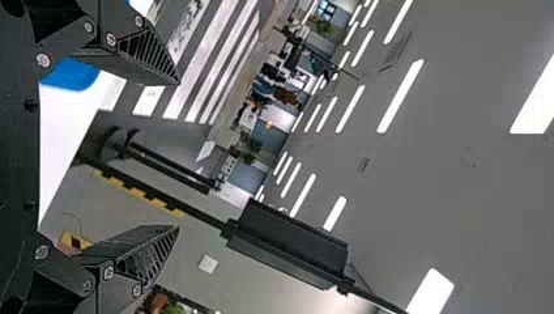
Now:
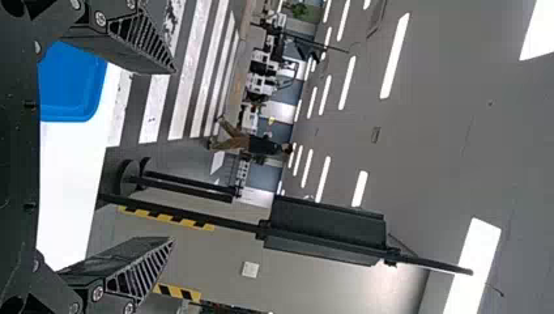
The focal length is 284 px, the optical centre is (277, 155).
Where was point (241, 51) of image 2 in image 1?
[257, 51]
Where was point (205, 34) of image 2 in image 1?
[226, 26]
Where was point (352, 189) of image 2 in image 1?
[327, 211]
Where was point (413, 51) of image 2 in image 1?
[418, 96]
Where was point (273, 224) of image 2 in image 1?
[241, 226]
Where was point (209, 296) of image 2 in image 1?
[162, 281]
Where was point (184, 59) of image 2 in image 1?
[200, 44]
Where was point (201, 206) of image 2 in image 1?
[177, 190]
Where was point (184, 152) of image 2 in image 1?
[176, 133]
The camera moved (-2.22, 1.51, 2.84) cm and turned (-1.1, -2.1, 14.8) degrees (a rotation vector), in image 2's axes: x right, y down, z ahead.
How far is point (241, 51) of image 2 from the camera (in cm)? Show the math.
Same point in image 1: (257, 51)
Lens distortion: small
Without the rotation = (257, 51) rotated by (1.1, 2.1, -14.8) degrees = (241, 52)
Disparity in y = 52 - 51 = 1 px, too small to triangulate
Depth by eye ≈ 655.2 cm
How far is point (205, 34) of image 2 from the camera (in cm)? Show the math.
Same point in image 1: (226, 26)
Lens distortion: small
Without the rotation = (226, 26) rotated by (1.1, 2.1, -14.8) degrees = (204, 37)
Disparity in y = 37 - 34 = 3 px, too small to triangulate
Depth by eye ≈ 351.9 cm
